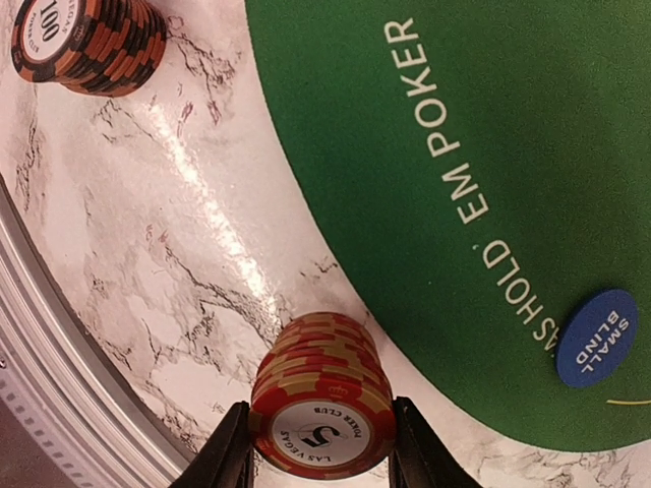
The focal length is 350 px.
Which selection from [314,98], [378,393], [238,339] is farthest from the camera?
[238,339]

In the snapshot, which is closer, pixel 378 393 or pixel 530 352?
pixel 378 393

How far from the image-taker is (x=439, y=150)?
0.345 feet

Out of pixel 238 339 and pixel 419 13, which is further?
pixel 238 339

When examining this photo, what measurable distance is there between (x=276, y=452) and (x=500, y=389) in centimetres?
9.8

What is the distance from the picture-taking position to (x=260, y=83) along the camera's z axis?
0.105 m

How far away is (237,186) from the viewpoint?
115mm

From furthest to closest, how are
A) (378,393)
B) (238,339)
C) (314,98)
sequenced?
(238,339), (314,98), (378,393)

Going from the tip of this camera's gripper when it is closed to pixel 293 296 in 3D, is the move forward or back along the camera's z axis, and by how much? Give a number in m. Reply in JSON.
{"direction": "forward", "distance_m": 0.030}

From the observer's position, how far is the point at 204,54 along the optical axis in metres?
0.105

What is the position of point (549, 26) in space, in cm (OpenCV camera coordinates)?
(8.4, -7.7, 9.0)

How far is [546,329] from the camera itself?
0.117 meters

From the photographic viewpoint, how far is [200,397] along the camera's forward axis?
139 mm

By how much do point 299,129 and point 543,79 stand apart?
0.088 m

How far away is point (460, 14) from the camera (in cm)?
9.3

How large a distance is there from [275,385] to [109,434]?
157mm

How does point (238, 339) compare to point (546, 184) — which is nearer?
point (546, 184)

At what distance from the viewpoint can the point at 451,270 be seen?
114 mm

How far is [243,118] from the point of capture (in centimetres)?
10.9

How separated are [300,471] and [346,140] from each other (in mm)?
100

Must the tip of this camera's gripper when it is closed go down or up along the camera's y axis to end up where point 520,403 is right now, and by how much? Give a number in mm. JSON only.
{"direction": "down", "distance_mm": 20}

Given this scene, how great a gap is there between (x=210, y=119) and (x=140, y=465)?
7.68 inches

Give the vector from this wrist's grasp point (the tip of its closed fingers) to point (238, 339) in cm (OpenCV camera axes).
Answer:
(-3.1, -1.4, 3.6)

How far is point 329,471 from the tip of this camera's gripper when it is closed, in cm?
1.6

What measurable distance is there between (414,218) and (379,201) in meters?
0.013

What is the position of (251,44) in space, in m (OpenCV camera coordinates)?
(-0.021, -0.065, 0.102)

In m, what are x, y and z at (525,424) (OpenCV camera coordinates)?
(0.098, 0.086, 0.129)
